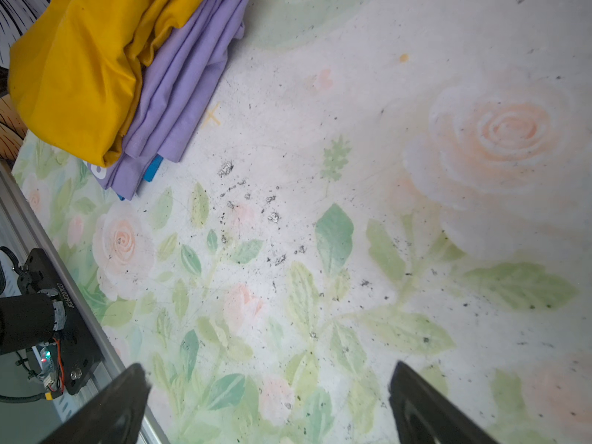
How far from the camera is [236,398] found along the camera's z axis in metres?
0.218

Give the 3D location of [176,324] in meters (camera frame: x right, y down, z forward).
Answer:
(-0.126, 0.101, 0.245)

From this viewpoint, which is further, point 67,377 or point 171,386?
point 67,377

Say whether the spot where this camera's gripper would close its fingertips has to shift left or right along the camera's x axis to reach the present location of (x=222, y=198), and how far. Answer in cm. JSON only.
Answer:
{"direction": "left", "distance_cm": 6.3}

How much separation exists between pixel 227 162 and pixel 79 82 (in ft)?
0.471

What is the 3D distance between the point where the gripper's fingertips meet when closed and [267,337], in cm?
13.1

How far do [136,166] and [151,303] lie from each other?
0.465 feet

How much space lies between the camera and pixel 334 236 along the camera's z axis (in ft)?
0.676

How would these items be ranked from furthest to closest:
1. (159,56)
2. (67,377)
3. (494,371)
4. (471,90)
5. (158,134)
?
1. (67,377)
2. (158,134)
3. (159,56)
4. (471,90)
5. (494,371)

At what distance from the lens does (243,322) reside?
223 millimetres

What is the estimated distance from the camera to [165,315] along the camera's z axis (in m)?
0.251

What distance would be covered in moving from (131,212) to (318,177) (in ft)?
0.740

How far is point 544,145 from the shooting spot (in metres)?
0.175

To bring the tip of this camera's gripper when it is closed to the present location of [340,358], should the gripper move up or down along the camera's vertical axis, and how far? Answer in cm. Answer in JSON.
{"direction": "down", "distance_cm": 4.6}

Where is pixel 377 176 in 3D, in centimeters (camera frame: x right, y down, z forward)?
(6.1, -3.2, 20.1)

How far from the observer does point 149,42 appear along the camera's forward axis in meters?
0.217

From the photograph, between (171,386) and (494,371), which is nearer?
(494,371)

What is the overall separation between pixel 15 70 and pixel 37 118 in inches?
3.45

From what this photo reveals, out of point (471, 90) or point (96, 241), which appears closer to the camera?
point (471, 90)

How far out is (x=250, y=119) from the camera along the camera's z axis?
24.0 centimetres

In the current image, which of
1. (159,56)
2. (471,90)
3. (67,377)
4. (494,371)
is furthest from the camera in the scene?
(67,377)

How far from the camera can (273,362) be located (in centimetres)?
21.1

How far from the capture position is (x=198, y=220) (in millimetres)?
248

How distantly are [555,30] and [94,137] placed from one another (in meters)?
0.348

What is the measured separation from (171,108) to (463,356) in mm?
308

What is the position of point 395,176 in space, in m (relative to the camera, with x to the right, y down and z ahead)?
(0.073, -0.031, 0.198)

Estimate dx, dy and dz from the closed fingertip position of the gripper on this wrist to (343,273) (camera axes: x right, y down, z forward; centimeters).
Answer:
(4.8, -1.6, 11.0)
